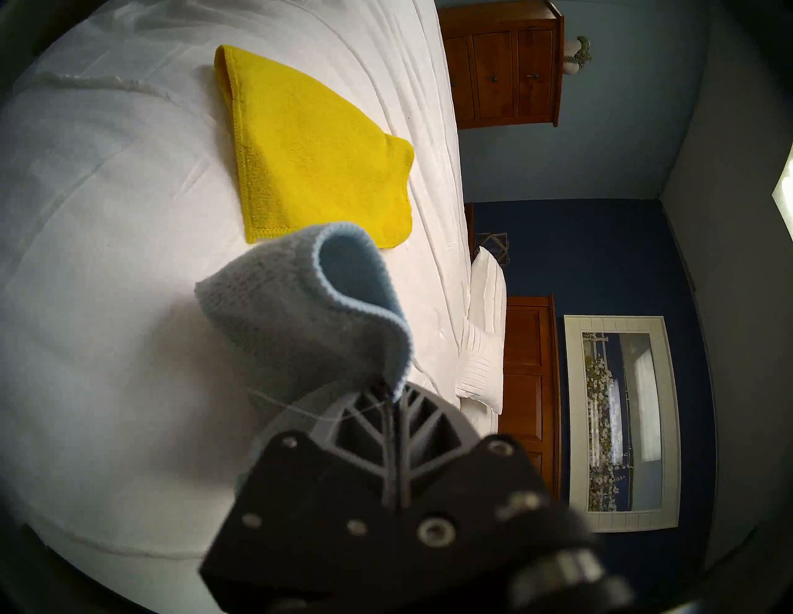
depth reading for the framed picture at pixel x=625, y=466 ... 1539 millimeters
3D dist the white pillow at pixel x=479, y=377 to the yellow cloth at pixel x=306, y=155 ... 1174 millimeters
